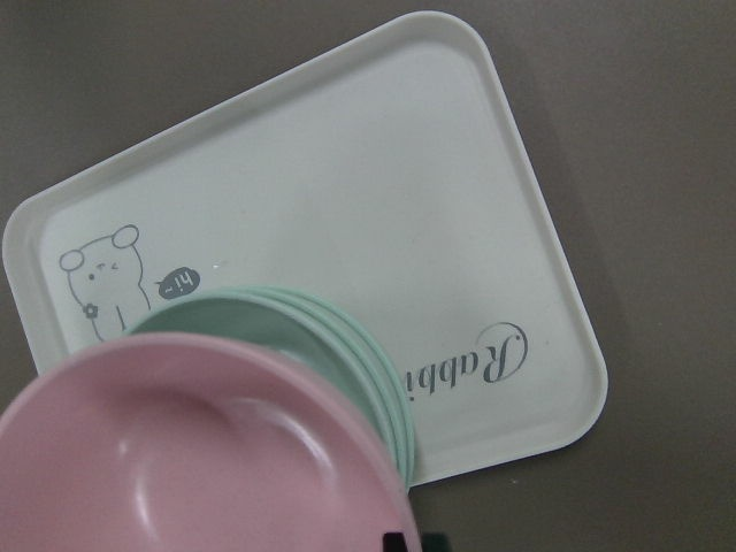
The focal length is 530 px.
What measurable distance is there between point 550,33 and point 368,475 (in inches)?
8.55

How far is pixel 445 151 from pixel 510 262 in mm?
65

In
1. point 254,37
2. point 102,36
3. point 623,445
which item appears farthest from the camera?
point 102,36

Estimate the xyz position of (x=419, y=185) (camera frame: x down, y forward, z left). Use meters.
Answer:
(-0.045, 0.272, -0.025)

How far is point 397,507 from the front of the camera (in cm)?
18.0

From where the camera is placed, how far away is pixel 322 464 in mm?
213

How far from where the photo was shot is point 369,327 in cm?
28.1

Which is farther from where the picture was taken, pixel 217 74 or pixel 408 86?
pixel 217 74

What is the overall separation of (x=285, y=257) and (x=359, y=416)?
11.1cm

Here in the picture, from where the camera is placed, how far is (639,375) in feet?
0.824

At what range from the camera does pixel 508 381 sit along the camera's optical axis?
26.4 centimetres

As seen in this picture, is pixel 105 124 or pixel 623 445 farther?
pixel 105 124

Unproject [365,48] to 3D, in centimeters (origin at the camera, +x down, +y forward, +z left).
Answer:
(-11.6, 27.3, 0.2)

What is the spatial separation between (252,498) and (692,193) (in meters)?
0.236

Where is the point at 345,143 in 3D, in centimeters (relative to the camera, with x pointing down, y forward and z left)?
(-6.9, 28.0, 1.3)

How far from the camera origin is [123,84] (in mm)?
313

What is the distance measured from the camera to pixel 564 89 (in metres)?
0.255

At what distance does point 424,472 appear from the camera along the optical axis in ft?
0.902

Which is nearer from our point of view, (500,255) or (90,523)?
(90,523)

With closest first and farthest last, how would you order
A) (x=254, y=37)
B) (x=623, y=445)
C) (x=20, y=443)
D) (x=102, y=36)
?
(x=20, y=443) < (x=623, y=445) < (x=254, y=37) < (x=102, y=36)

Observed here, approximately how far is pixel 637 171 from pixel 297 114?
0.173 metres

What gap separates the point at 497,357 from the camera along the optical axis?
265 mm

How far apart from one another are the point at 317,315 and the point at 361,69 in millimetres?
130
